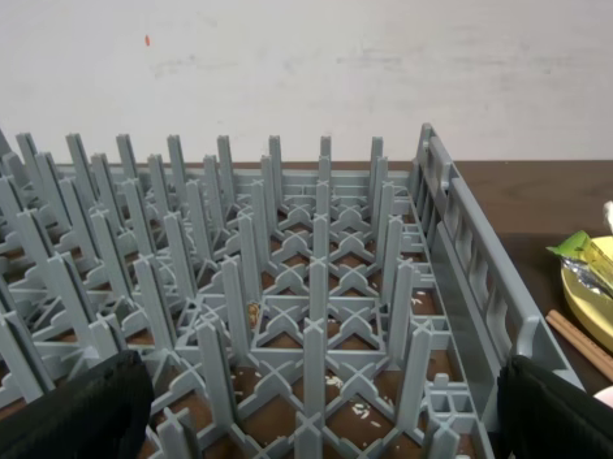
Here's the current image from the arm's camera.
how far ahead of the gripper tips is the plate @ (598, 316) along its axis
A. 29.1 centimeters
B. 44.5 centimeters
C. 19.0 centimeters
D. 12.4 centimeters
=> C
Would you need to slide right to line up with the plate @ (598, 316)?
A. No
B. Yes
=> B
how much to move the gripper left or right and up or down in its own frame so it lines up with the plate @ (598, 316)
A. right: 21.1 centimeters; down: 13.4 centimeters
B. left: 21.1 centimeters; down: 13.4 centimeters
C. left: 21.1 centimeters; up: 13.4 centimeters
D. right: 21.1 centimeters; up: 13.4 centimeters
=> A
